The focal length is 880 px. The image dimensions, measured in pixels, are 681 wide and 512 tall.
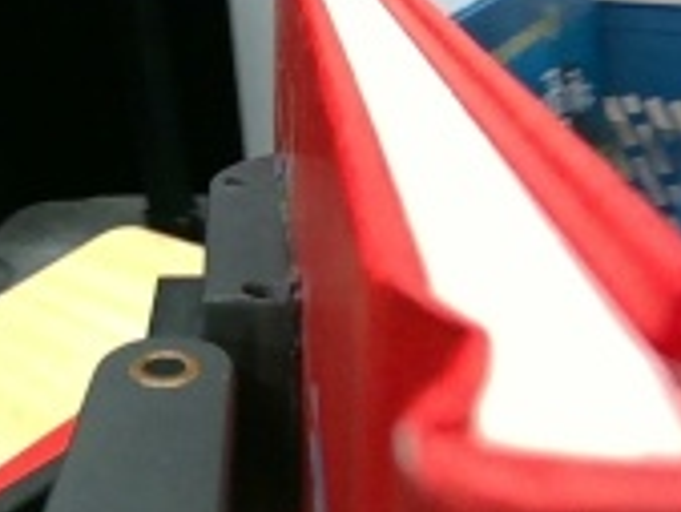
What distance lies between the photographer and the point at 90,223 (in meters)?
2.095

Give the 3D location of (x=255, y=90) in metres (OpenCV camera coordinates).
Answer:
(-0.206, -0.397, 2.062)

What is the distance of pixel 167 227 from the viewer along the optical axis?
1.916 m

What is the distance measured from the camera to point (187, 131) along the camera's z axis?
183.8cm

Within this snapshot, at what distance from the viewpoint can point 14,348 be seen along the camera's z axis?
0.668 metres

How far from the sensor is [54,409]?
1.974ft

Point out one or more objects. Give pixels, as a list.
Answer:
- book (453, 235)

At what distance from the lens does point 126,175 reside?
193.8cm

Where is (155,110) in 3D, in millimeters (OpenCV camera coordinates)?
(-386, -301, 1767)

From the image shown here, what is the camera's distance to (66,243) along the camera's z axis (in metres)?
2.066

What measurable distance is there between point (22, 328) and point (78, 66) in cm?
123.2

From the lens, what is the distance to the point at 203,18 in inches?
66.38
